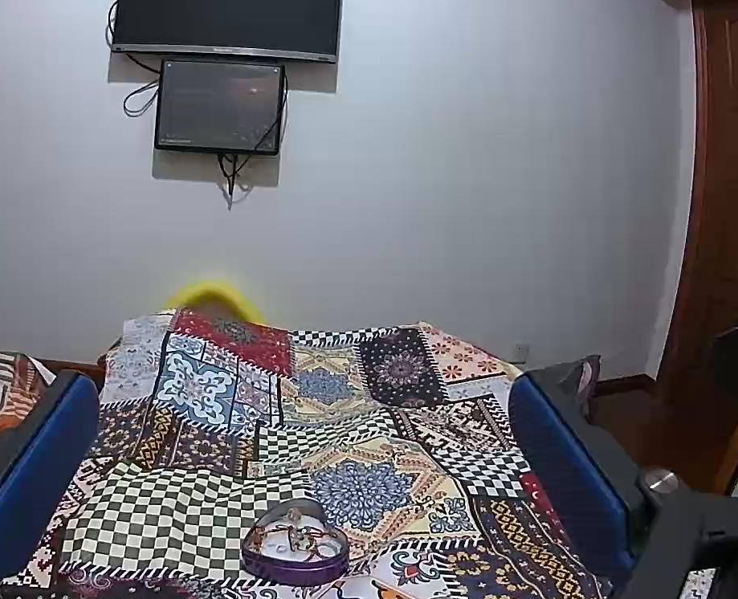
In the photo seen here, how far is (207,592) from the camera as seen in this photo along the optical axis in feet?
1.25

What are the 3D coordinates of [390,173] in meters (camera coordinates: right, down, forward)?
(0.078, -0.426, 1.648)

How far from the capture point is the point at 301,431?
75.9 cm

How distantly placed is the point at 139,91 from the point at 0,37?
1.951 ft

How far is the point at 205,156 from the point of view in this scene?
148.2cm

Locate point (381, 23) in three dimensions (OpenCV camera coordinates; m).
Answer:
(0.063, -0.927, 1.490)

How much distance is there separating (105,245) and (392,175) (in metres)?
1.01

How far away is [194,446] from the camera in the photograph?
64.8cm

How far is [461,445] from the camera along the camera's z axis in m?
0.71

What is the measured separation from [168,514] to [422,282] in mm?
1422

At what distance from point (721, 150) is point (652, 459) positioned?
1339 millimetres

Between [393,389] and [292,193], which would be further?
[292,193]

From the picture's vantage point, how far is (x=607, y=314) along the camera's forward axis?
2.08 m

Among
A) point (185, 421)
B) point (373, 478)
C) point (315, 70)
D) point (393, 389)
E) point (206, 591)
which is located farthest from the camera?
point (315, 70)

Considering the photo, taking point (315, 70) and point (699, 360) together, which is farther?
point (699, 360)

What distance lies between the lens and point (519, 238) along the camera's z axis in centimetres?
184.6

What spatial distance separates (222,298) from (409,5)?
3.989 ft

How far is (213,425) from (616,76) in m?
2.02

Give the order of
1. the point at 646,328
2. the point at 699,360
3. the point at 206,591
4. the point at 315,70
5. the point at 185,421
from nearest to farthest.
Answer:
the point at 206,591
the point at 185,421
the point at 315,70
the point at 699,360
the point at 646,328

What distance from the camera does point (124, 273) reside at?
4.982 feet

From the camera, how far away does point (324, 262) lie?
1.68 m

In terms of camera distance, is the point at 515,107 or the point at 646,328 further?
the point at 646,328

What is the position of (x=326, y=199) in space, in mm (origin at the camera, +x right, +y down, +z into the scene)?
(-140, -333, 1620)
